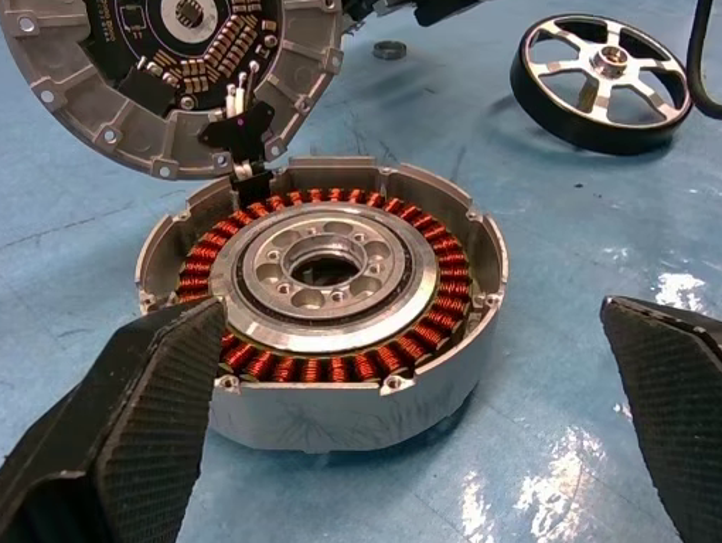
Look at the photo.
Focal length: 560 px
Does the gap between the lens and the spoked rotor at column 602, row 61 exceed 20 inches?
No
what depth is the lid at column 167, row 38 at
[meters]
0.161 meters
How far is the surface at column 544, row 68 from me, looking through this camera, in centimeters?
27.2 centimeters
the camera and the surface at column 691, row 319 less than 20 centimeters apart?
Yes
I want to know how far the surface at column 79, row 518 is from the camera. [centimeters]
6.0 centimeters
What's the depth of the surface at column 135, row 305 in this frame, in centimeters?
18.0 centimeters
